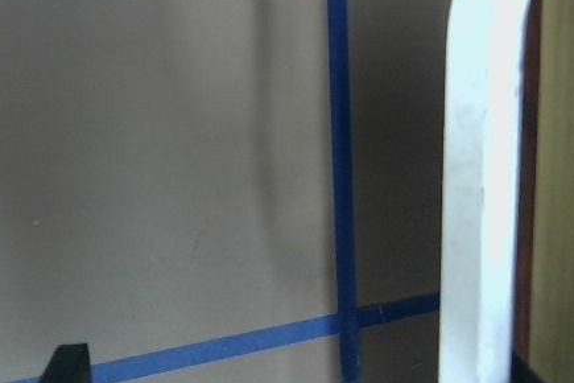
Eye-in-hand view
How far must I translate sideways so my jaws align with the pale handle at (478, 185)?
Right by 4.1 cm
